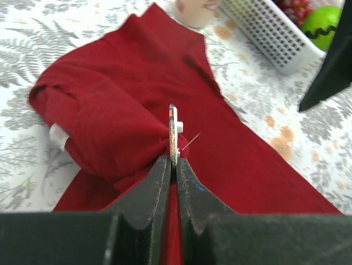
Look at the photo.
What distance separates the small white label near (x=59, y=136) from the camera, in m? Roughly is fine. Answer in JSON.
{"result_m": 0.29}

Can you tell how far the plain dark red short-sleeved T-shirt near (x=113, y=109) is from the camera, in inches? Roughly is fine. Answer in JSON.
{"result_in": 11}

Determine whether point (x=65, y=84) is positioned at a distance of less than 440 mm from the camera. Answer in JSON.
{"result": true}

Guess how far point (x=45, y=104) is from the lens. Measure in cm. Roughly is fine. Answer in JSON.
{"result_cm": 32}

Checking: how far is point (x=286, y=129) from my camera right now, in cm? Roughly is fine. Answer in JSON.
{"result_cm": 51}

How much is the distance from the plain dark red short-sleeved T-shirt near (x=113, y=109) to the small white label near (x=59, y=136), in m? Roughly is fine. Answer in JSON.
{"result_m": 0.07}

